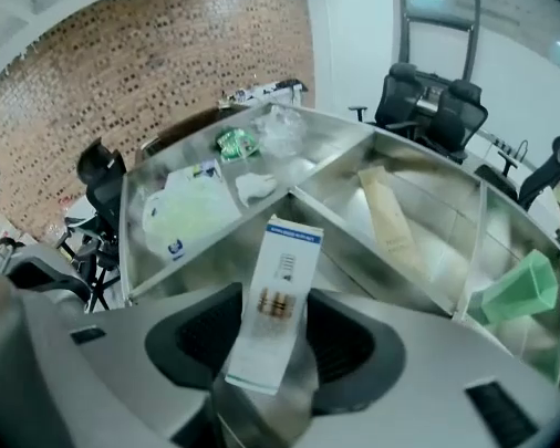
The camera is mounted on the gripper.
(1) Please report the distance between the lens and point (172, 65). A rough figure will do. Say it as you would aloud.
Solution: one hundred ten centimetres
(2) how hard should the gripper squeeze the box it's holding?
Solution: gently, so it doesn't crush
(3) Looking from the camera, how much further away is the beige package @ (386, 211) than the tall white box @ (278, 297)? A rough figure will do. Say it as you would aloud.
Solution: twelve centimetres
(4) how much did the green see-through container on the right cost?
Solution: can't tell from a photo
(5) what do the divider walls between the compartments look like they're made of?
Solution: shiny metal, by the look of it
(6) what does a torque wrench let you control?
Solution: how tightly a fastener is turned
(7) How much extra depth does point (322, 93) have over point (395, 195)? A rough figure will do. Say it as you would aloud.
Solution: two hundred two centimetres
